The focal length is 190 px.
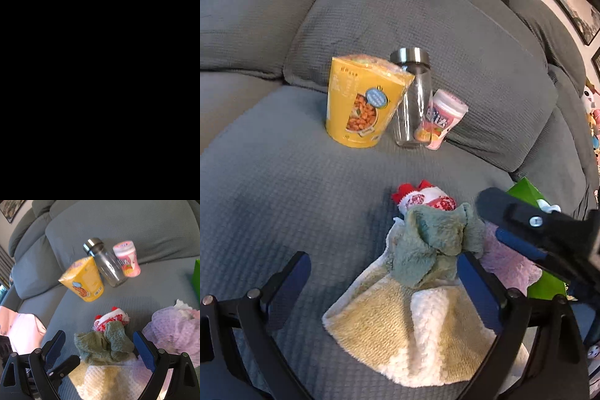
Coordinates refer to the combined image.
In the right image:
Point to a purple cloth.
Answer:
(509, 267)

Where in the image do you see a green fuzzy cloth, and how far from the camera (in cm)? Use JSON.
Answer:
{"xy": [428, 246], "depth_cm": 13.2}

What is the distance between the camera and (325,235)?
0.153 metres

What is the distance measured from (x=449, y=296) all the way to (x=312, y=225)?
0.445 ft

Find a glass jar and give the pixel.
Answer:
(412, 98)

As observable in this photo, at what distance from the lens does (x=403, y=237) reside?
0.445 feet

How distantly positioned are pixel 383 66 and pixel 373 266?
0.227 meters

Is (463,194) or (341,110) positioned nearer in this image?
(341,110)

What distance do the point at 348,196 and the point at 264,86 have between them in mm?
301

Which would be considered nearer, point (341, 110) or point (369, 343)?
point (369, 343)

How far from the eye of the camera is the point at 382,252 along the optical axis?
0.558 ft

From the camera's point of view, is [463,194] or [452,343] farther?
[463,194]

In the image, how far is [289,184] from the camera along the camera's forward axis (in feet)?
0.540

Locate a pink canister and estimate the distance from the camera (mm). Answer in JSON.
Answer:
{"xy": [443, 120], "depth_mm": 298}

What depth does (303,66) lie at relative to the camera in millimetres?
265

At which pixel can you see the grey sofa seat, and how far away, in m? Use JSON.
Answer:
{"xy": [262, 199], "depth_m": 0.141}

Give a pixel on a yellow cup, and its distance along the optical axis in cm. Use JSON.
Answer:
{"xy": [358, 101], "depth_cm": 19.1}

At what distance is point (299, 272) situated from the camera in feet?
0.283

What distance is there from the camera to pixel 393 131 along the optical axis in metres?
0.295

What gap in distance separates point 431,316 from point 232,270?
0.157 metres

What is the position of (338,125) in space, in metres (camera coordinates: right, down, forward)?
(-0.078, -0.096, 0.220)

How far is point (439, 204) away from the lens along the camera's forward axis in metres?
0.183

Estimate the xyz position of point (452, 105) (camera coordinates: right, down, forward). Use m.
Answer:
(0.089, -0.156, 0.278)
